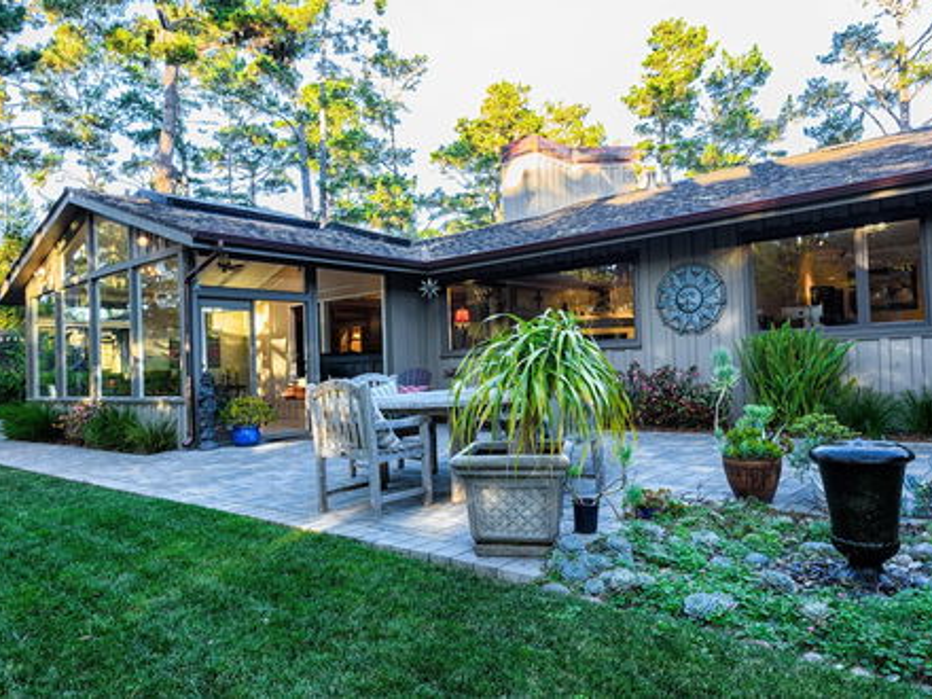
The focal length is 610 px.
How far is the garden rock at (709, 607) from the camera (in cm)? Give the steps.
Edge pixels: (682, 606), (736, 606)
True span ≈ 19.5 cm
Span in pixels = 736 − 682 = 54 px
Depth = focal length × true span / span in pixels = 610 × 19.5 / 54 = 220.3 cm
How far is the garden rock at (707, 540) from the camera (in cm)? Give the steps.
Edge pixels: (690, 533), (719, 542)
True span ≈ 14.9 cm
Span in pixels = √((719 − 690)² + (542 − 533)²) = 30 px
Depth = focal length × true span / span in pixels = 610 × 14.9 / 30 = 303.0 cm
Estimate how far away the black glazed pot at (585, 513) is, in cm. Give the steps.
Edge pixels: (585, 496), (585, 534)
True span ≈ 19.4 cm
Span in pixels = 534 − 496 = 38 px
Depth = focal length × true span / span in pixels = 610 × 19.4 / 38 = 311.4 cm
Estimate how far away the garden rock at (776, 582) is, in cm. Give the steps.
Edge pixels: (759, 574), (797, 588)
True span ≈ 15.9 cm
Span in pixels = √((797 − 759)² + (588 − 574)²) = 40 px
Depth = focal length × true span / span in pixels = 610 × 15.9 / 40 = 242.5 cm
